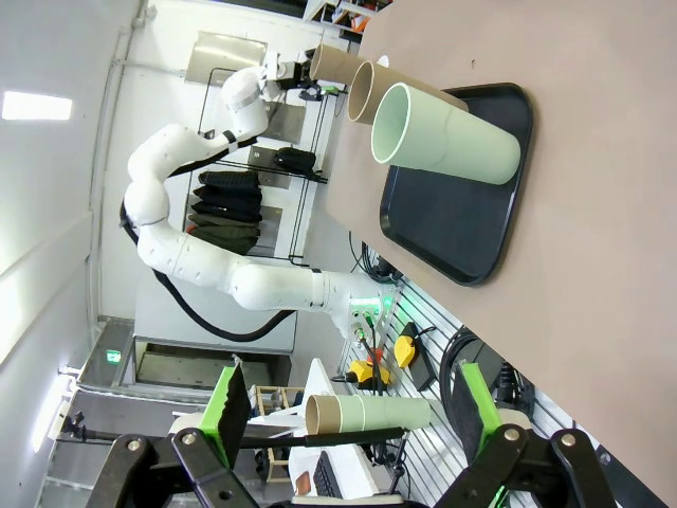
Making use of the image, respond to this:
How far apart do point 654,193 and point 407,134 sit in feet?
0.769

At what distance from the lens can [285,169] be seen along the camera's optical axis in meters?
4.054

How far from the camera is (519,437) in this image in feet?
0.297

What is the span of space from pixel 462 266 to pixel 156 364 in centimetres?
534.6

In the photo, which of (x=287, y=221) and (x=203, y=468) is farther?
(x=287, y=221)

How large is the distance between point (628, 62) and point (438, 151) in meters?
0.225

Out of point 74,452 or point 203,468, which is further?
point 74,452

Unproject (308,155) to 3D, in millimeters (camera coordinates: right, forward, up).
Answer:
(-344, 4086, 1180)

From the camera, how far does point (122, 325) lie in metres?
4.669

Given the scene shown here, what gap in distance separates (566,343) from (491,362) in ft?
0.943

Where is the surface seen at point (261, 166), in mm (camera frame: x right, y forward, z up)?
(-852, 4060, 1053)

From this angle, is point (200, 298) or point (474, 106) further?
point (200, 298)

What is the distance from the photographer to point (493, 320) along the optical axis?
427mm

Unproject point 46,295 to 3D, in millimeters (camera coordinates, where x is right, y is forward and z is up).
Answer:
(-2591, 2687, -287)

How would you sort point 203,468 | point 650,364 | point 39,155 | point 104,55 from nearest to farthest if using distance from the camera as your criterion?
point 203,468 < point 650,364 < point 39,155 < point 104,55

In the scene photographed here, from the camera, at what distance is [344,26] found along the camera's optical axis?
317.5 centimetres

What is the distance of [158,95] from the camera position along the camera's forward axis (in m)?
3.767

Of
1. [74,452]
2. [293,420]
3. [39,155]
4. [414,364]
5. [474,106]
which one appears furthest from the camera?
[74,452]

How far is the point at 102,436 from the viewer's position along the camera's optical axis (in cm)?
48.8

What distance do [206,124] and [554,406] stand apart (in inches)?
171.83

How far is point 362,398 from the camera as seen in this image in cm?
71.1

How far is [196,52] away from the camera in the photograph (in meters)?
3.718

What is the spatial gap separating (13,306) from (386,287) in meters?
2.766
